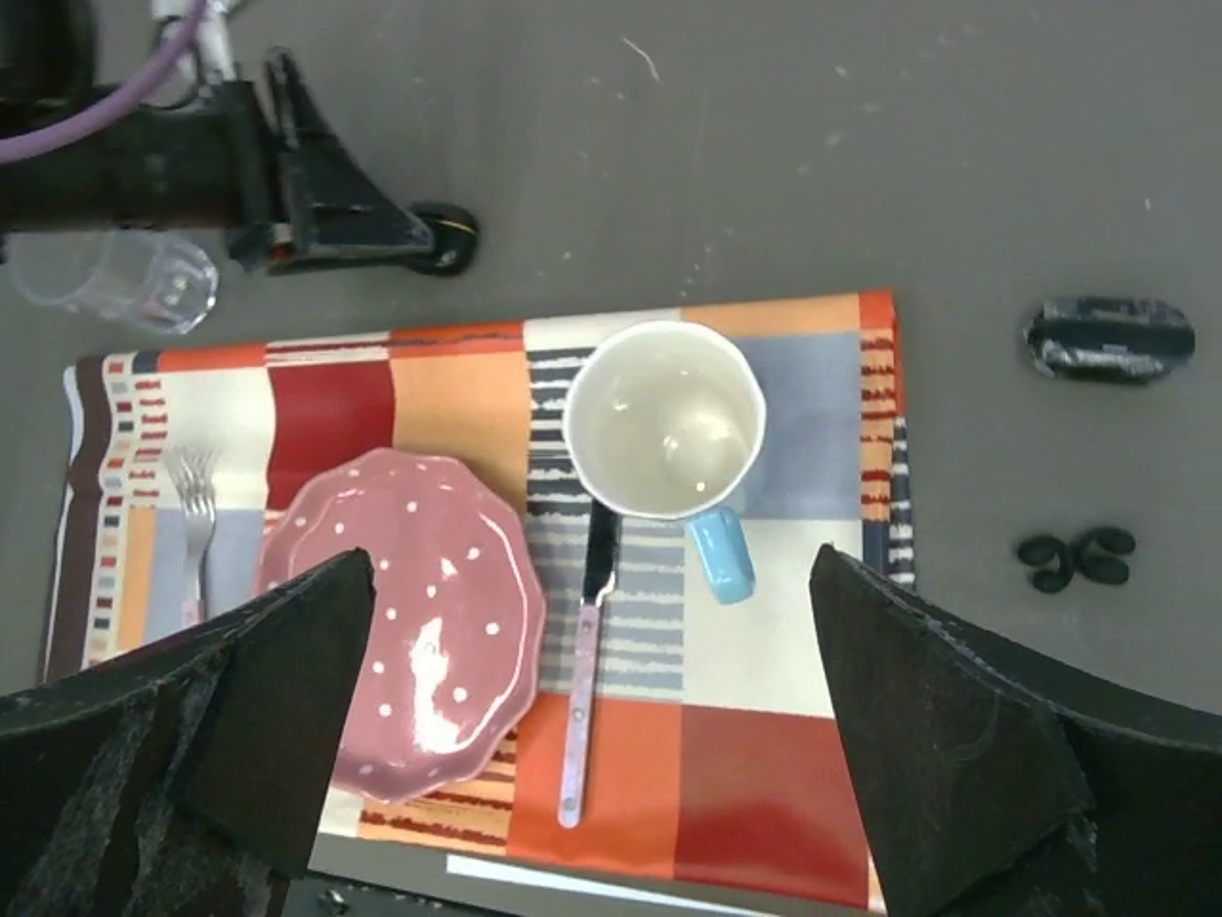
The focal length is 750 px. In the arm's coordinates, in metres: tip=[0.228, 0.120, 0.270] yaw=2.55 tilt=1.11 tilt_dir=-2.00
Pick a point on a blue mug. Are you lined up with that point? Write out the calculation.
Blue mug: at (663, 425)
Spot straight below the gripper: (717, 598)
Error right in the image ≈ -0.036 m
Error up in the image ≈ 0.091 m
Image right, in the arm's axes = (cos(yaw), sin(yaw)) = (cos(2.55), sin(2.55)) = (-0.830, 0.558)
Image up, in the arm's axes = (-sin(yaw), cos(yaw)) = (-0.558, -0.830)
Move = error right · image right + error up · image up = -0.036 · (-0.830, 0.558) + 0.091 · (-0.558, -0.830) = (-0.021, -0.096) m
New position = tip + move = (0.228, 0.120) + (-0.021, -0.096) = (0.207, 0.024) m
Length of the move = √((-0.021)² + (-0.096)²) = 0.098 m
Lined up (within 0.02 m)? 0.098 ≥ 0.02, so no
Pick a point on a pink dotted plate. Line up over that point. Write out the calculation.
Pink dotted plate: at (447, 682)
Spot straight below the gripper: (717, 598)
Error right in the image ≈ -0.166 m
Error up in the image ≈ -0.043 m
Image right, in the arm's axes = (cos(yaw), sin(yaw)) = (cos(2.55), sin(2.55)) = (-0.830, 0.558)
Image up, in the arm's axes = (-sin(yaw), cos(yaw)) = (-0.558, -0.830)
Move = error right · image right + error up · image up = -0.166 · (-0.830, 0.558) + (-0.043) · (-0.558, -0.830) = (0.162, -0.057) m
New position = tip + move = (0.228, 0.120) + (0.162, -0.057) = (0.390, 0.063) m
Length of the move = √(0.162² + (-0.057)²) = 0.172 m
Lined up before moving (within 0.02 m)? 0.172 ≥ 0.02, so no
